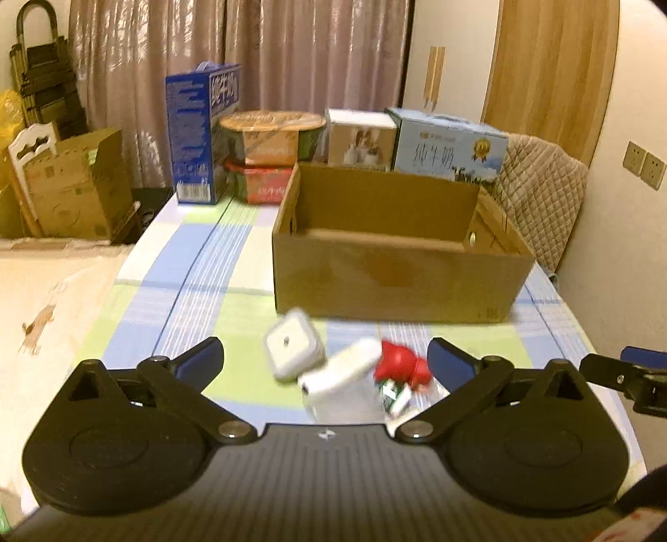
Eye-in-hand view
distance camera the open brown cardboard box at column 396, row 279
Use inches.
14.0
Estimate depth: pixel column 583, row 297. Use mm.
797
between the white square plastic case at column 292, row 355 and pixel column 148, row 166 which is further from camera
pixel column 148, row 166
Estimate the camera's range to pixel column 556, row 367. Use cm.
7.3
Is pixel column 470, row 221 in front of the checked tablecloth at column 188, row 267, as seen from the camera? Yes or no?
no
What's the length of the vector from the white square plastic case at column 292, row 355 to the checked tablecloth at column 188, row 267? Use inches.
9.9
